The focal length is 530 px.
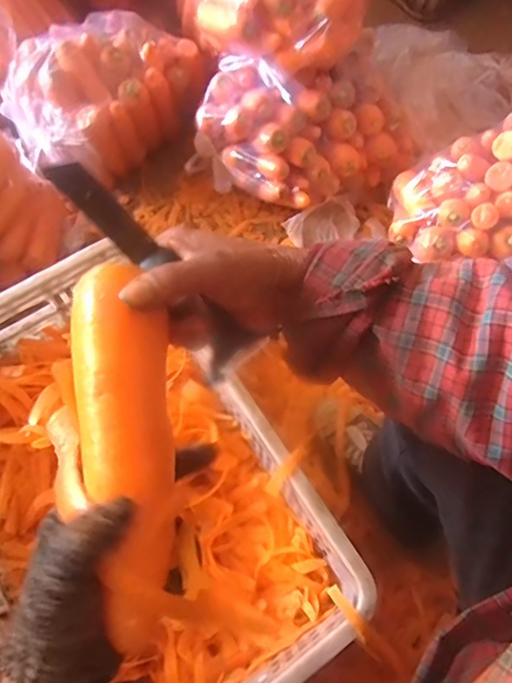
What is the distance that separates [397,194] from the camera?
868mm

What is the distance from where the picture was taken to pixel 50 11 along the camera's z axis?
0.981m

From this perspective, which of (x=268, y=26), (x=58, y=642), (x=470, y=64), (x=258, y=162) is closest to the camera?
(x=58, y=642)

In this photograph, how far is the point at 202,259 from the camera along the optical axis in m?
0.300

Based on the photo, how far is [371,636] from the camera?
0.658m

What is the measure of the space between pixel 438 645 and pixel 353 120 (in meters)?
0.765

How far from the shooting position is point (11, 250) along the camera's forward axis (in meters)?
0.815

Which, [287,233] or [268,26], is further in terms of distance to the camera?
[287,233]

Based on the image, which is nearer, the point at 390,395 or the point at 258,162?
the point at 390,395

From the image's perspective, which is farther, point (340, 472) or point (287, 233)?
point (287, 233)

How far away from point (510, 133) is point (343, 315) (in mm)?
645

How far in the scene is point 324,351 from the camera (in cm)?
33.9

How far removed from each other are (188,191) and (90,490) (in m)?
0.798

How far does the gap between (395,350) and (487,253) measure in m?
0.538

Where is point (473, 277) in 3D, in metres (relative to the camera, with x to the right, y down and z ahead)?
(0.132, -0.039, 0.321)

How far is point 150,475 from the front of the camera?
287 mm

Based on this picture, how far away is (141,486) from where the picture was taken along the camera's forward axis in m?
0.281

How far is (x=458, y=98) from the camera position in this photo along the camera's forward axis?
1.019 m

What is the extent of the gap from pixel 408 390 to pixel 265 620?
40.6 centimetres

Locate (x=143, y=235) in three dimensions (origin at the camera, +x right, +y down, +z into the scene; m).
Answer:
(-0.069, -0.066, 0.327)

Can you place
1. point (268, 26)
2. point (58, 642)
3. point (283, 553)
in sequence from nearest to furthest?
point (58, 642) < point (283, 553) < point (268, 26)

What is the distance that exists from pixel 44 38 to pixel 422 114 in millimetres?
655

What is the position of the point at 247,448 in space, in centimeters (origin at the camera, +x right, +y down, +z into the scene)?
(-1.0, 13.0, 64.3)
